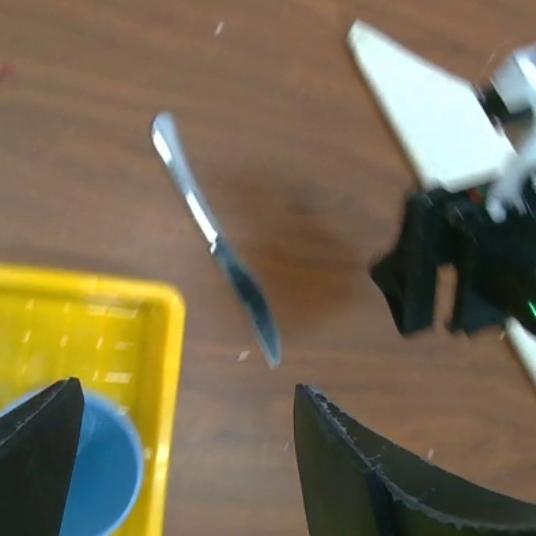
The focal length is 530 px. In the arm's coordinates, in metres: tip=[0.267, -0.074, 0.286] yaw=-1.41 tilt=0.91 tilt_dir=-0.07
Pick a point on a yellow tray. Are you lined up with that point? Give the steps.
Yellow tray: pixel (21, 329)
Spot straight below the gripper: (100, 350)
Offset right in the picture ≈ -0.057 m
Offset up in the picture ≈ 0.015 m
Picture right, in the arm's axes = (cos(yaw), sin(yaw)) = (cos(-1.41), sin(-1.41)) = (0.160, -0.987)
Picture up, in the arm's axes = (-sin(yaw), cos(yaw)) = (0.987, 0.160)
Move = offset right × picture right + offset up × picture up = -0.057 × (0.160, -0.987) + 0.015 × (0.987, 0.160) = (0.006, 0.059) m
New position = tip + move = (0.267, -0.074) + (0.006, 0.059) = (0.273, -0.015) m
Length of the move = √(0.006² + 0.059²) = 0.059 m
Lined up (within 0.02 m)? 0.059 ≥ 0.02, so no
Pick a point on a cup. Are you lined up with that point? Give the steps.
Cup: pixel (108, 464)
Spot straight below the gripper: (100, 350)
Offset right in the picture ≈ -0.002 m
Offset up in the picture ≈ -0.064 m
Picture right, in the arm's axes = (cos(yaw), sin(yaw)) = (cos(-1.41), sin(-1.41)) = (0.160, -0.987)
Picture up, in the arm's axes = (-sin(yaw), cos(yaw)) = (0.987, 0.160)
Move = offset right × picture right + offset up × picture up = -0.002 × (0.160, -0.987) + (-0.064) × (0.987, 0.160) = (-0.063, -0.008) m
New position = tip + move = (0.267, -0.074) + (-0.063, -0.008) = (0.204, -0.082) m
Length of the move = √((-0.063)² + (-0.008)²) = 0.064 m
Lined up (within 0.02 m)? 0.064 ≥ 0.02, so no
